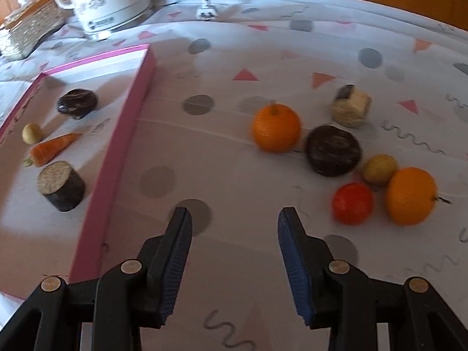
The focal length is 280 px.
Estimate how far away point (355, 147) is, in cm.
19.2
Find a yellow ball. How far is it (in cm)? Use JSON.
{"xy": [380, 167], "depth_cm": 17.8}
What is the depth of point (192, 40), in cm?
35.2
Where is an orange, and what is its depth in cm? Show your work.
Pixel: (276, 124)
Endpoints: (252, 123), (300, 132)
Span in the image = sqrt((300 - 252)^2 + (132 - 123)^2) = 49 px
Real span: about 3.7 cm
Depth = focal length * real span / span in the image = 280 * 3.7 / 49 = 21.1 cm
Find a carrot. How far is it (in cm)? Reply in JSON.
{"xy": [47, 150], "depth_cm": 22.6}
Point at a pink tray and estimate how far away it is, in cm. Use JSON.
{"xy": [10, 239], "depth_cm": 17.4}
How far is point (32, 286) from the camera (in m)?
0.146
